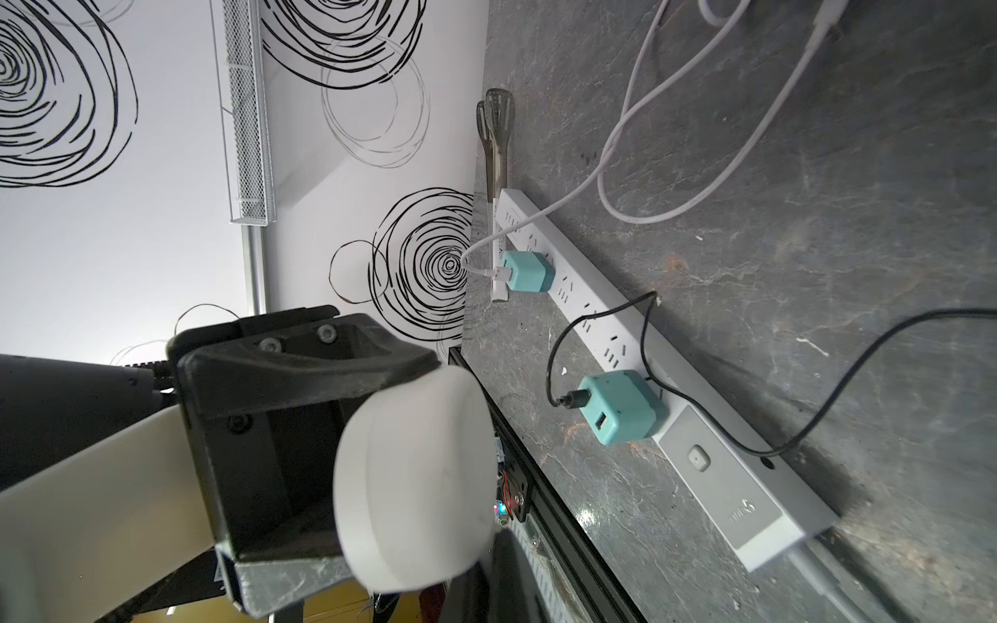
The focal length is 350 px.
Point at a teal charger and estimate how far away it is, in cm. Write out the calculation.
Position in the image: (621, 410)
Edges: (592, 430), (643, 379)
Size in pixels = √((643 − 592)² + (430 − 379)²) = 72 px
Real size ≈ 5.4 cm
Distance = focal length × real size ÷ size in pixels = 350 × 5.4 ÷ 72 = 26.3 cm
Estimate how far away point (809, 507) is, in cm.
18.3
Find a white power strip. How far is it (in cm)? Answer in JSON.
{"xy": [706, 458], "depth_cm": 21.9}
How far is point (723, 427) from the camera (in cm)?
22.0
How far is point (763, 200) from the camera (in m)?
0.227
